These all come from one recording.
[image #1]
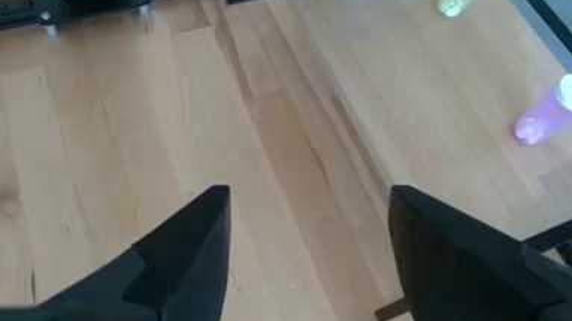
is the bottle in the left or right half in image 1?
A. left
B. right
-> B
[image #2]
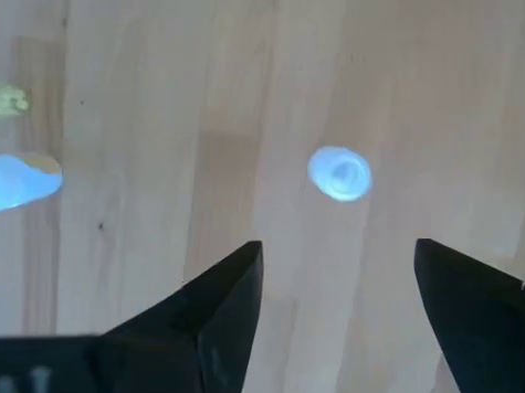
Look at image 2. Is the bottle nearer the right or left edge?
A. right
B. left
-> B
